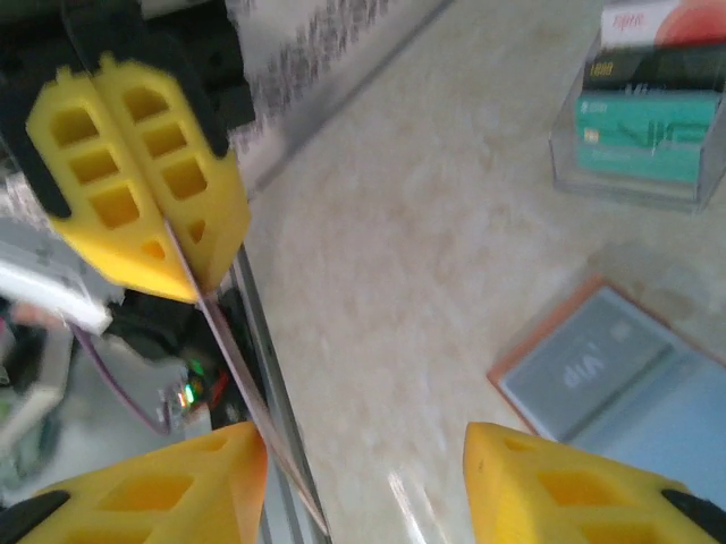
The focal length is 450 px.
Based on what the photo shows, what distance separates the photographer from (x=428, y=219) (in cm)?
43.6

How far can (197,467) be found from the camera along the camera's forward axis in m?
0.071

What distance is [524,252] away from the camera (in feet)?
1.154

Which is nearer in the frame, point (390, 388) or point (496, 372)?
point (496, 372)

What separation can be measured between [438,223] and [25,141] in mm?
351

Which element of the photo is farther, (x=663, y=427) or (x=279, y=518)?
(x=279, y=518)

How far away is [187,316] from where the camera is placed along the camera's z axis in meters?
0.444

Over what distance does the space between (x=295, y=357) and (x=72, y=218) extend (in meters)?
0.350

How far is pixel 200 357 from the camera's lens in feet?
1.538

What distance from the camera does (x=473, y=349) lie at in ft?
1.103

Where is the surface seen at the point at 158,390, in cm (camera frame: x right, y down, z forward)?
(-26.6, 14.8, 57.6)

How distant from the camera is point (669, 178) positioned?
0.302m

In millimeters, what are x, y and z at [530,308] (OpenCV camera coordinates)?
(122, 23, 325)

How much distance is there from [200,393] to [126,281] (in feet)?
1.328

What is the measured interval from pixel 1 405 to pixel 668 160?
991 mm

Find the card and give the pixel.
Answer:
(244, 380)

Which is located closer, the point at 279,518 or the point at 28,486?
the point at 279,518

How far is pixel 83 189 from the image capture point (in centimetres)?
11.4
